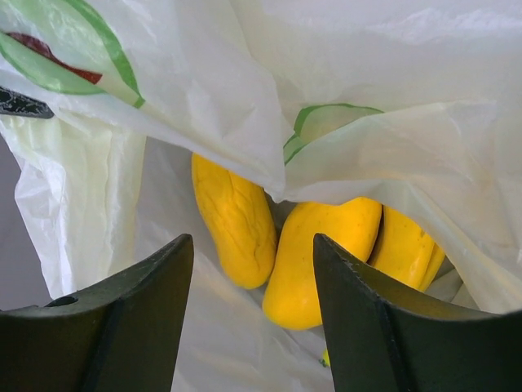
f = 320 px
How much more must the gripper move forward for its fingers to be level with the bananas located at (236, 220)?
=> I'd say 4.8cm.
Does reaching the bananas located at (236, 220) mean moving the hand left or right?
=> Confirmed: left.
